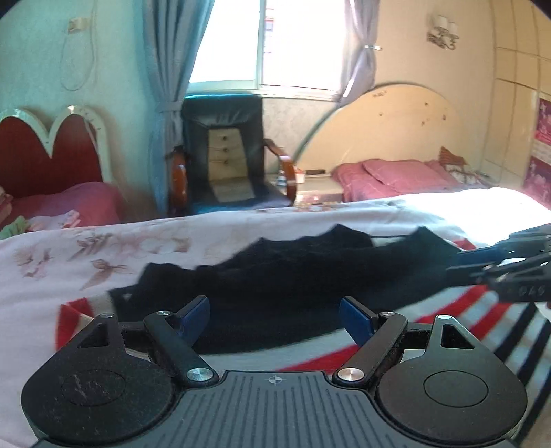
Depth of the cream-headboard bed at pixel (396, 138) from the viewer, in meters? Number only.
1.62
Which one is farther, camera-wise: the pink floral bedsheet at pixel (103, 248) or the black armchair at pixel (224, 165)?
black armchair
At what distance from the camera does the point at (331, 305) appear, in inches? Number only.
8
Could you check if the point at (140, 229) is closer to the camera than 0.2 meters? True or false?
false
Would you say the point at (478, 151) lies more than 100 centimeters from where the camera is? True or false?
true
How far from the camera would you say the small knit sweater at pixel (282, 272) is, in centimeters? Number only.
24
